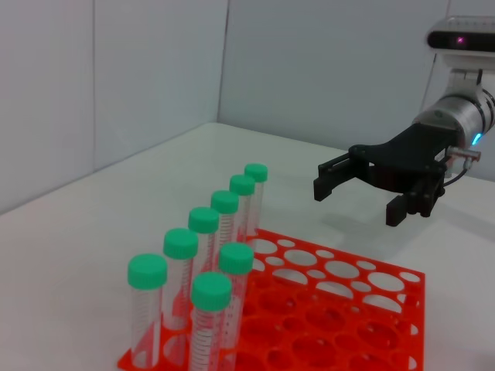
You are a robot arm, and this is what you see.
* **the cap located at x=212, y=286 - width:** 2 cm
* **the test tube located at x=147, y=270 camera depth:** 25 cm
